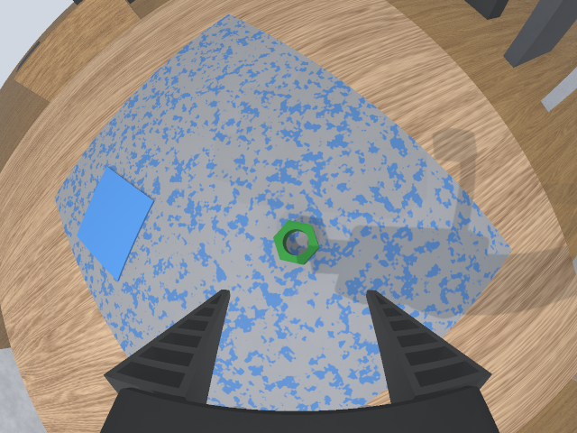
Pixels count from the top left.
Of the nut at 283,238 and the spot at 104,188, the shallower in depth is the nut at 283,238.
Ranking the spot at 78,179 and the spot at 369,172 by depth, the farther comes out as the spot at 78,179.
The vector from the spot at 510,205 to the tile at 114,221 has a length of 0.42m.
